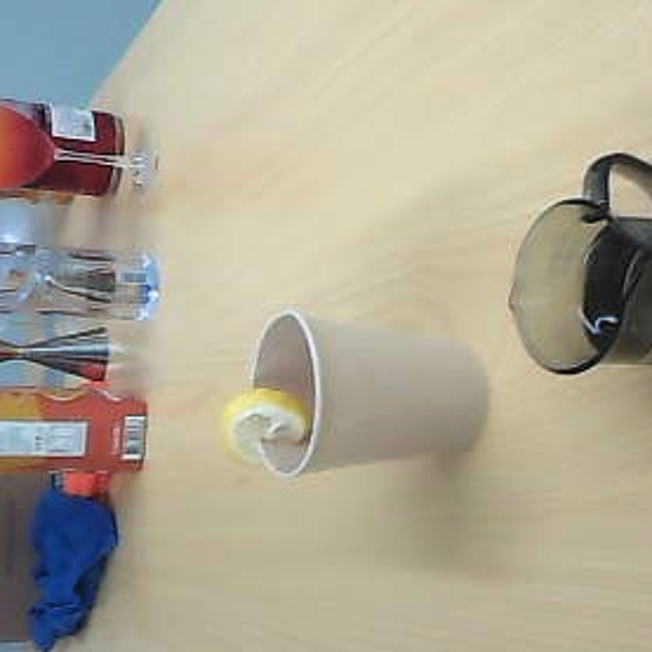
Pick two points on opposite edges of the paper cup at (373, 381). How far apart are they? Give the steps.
True span ≈ 9.0 cm
Edge pixels: (292, 393), (481, 367)
Span in pixels = sqrt((481 - 292)^2 + (393 - 367)^2) = 191 px
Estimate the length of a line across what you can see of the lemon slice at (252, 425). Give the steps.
True span ≈ 4.0 cm
Edge pixels: (227, 438), (301, 403)
Span in pixels = sqrt((301 - 227)^2 + (438 - 403)^2) = 82 px
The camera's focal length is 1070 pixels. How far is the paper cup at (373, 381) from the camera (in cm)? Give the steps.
Depth = focal length * true span / span in pixels = 1070 * 9.0 / 191 = 50.4 cm
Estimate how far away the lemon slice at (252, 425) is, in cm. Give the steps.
Depth = focal length * true span / span in pixels = 1070 * 4.0 / 82 = 52.2 cm
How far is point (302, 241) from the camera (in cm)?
69.6
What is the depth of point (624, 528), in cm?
41.5
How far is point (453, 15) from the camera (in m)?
0.55
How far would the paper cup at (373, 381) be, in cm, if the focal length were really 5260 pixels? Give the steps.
Depth = focal length * true span / span in pixels = 5260 * 9.0 / 191 = 247.9 cm
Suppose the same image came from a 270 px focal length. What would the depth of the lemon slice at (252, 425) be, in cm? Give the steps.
Depth = focal length * true span / span in pixels = 270 * 4.0 / 82 = 13.2 cm
